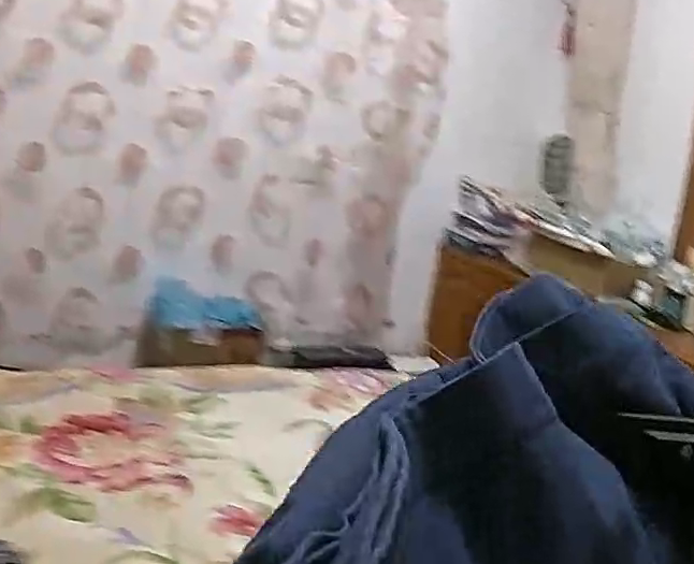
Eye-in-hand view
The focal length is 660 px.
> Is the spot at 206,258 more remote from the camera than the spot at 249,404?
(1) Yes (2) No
(1) Yes
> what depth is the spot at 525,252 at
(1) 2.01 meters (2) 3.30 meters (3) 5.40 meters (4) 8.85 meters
(1) 2.01 meters
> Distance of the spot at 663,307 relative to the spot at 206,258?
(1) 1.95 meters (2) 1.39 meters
(2) 1.39 meters
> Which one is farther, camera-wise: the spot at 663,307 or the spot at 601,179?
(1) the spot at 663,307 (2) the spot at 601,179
(2) the spot at 601,179
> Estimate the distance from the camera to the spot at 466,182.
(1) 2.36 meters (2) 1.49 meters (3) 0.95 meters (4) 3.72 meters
(1) 2.36 meters
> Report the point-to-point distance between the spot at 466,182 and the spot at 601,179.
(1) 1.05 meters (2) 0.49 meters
(2) 0.49 meters
